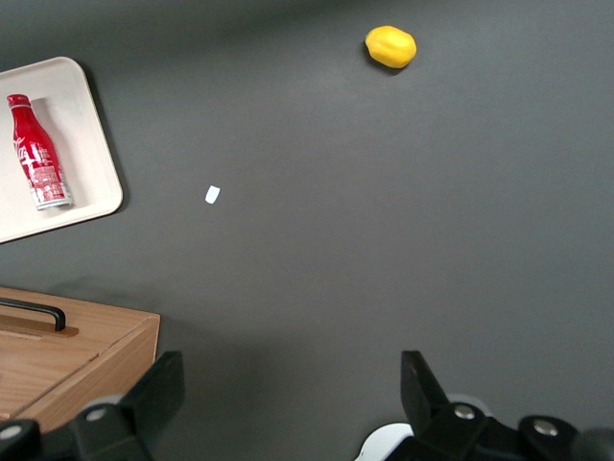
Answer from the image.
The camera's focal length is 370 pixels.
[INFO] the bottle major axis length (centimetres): 18.9
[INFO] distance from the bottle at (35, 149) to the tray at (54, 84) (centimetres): 12.4
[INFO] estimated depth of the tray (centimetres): 62.6
